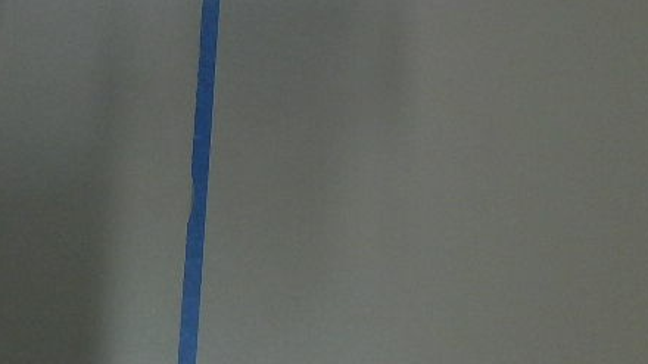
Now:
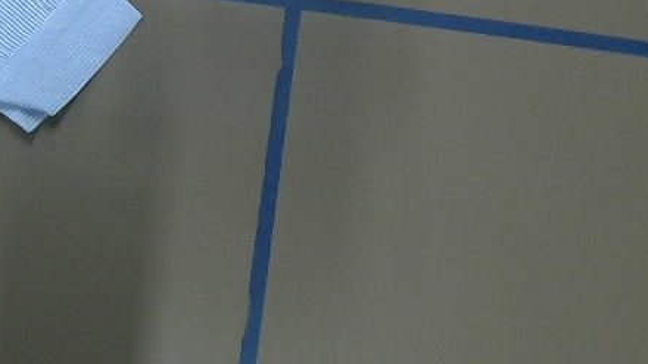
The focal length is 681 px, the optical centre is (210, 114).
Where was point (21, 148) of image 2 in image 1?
out of view
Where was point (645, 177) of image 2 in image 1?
[602, 27]
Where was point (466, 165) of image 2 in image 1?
[412, 29]
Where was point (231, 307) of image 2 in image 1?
[174, 193]
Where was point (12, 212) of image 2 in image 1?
out of view
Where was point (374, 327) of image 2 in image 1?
[325, 203]
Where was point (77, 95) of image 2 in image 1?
out of view
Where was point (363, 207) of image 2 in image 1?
[306, 80]
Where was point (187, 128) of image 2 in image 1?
[115, 11]
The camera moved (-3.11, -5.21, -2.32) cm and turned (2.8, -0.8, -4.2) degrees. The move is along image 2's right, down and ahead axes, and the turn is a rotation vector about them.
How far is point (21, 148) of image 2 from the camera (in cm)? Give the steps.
In image 1: out of view, so can't triangulate
Depth ≈ 41.3 cm
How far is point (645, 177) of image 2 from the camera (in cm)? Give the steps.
In image 1: (602, 27)
Lens distortion: small
Without the rotation = (602, 27) rotated by (-2.8, 0.8, 4.2) degrees = (617, 89)
Disparity in y = 89 - 177 = -88 px
Pixels from centre = 89 - 114 = -25 px
Depth = (focal length · move down - pixels from centre · move ahead) / disparity = (681 · (-5.21) - (-25) · (-2.32)) / (-88) = (-3548.01 - 58) / (-88) = -3606.01 / (-88) = 41.0 cm
